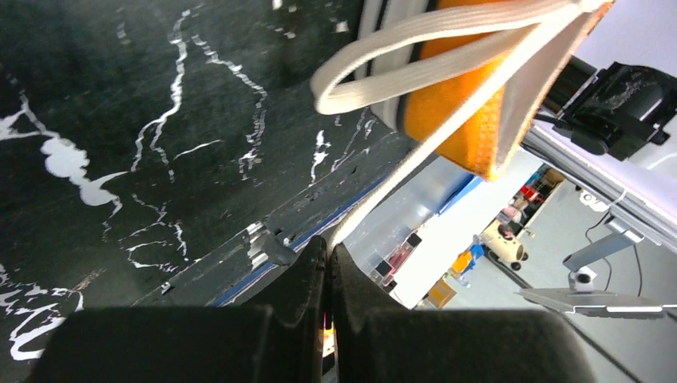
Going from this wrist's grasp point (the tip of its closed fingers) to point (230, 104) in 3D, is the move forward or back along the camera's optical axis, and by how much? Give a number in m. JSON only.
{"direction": "back", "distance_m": 0.036}

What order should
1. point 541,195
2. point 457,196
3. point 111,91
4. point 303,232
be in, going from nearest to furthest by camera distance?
point 111,91
point 303,232
point 457,196
point 541,195

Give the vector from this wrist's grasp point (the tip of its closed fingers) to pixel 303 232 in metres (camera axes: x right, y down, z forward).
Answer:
(-0.019, 0.010, 0.106)

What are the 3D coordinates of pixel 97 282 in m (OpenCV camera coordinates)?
(-0.086, 0.032, 0.126)

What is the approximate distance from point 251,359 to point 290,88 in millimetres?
114

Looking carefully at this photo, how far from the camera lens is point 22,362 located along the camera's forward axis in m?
0.126

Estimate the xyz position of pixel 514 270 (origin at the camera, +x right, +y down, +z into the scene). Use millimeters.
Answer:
(1488, 614, 2799)

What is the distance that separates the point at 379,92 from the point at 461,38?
0.031 meters

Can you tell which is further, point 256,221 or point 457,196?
point 457,196

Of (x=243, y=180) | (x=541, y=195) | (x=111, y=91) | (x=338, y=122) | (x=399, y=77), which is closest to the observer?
(x=111, y=91)

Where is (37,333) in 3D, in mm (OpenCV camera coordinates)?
(-105, 49, 121)

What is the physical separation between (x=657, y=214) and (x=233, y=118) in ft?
2.610

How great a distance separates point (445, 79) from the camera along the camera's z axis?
0.375 ft

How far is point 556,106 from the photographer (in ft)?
1.260

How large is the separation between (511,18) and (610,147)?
0.357 m

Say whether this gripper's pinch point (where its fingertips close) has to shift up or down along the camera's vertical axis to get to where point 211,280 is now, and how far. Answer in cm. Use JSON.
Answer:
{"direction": "down", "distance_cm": 3.1}

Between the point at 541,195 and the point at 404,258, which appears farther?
the point at 541,195

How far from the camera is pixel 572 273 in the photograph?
830mm

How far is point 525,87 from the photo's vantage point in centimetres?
14.6

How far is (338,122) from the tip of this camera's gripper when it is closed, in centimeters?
6.0

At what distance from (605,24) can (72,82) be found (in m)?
0.750

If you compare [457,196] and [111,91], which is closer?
[111,91]

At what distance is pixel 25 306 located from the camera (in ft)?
0.357

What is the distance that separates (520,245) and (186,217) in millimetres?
3118

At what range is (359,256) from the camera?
0.492 meters

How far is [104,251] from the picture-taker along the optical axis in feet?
0.385

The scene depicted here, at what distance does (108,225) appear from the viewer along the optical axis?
0.111m
